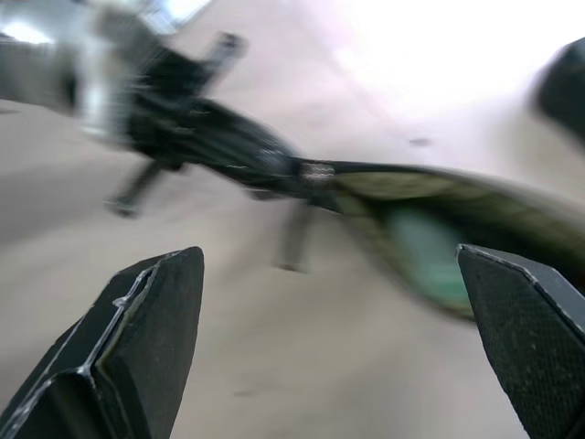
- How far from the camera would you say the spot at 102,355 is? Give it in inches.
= 2.3
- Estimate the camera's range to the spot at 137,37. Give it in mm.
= 183
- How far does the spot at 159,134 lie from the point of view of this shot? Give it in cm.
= 19.3
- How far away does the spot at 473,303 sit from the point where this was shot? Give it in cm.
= 9.5
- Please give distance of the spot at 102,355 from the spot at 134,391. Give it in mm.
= 10
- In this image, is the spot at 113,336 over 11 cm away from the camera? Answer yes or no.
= No
